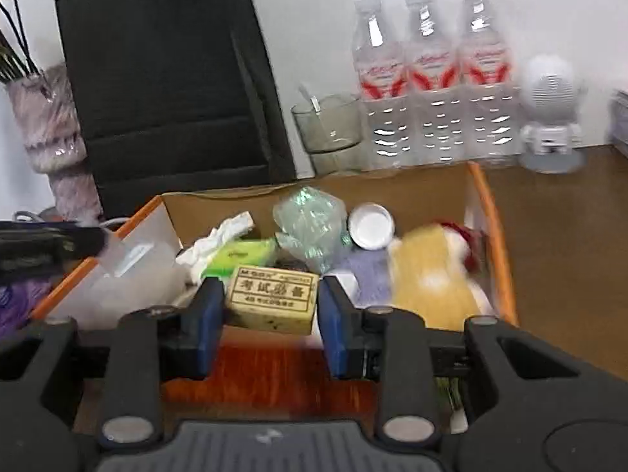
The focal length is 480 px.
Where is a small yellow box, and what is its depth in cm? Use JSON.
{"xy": [272, 291], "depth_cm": 13.3}
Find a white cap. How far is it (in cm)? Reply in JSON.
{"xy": [371, 225], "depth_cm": 43.8}
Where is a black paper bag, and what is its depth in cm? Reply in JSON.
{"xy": [166, 97], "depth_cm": 57.1}
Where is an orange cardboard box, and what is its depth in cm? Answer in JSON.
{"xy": [494, 219], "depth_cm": 30.5}
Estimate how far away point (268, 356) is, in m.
0.26
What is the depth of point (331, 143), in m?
0.59
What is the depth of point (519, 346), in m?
0.08
